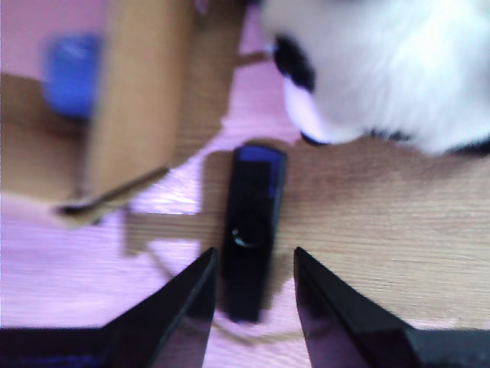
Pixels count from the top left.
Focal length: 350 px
**Question:** Find the true width of the USB drive. Answer in m.
**Answer:** 0.019m.

**Question:** How much does the USB drive measure along its longest side, in m?
**Answer:** 0.072m.

**Question:** From this vantage point, how far off is the USB drive, in m?
**Answer:** 0.131m.

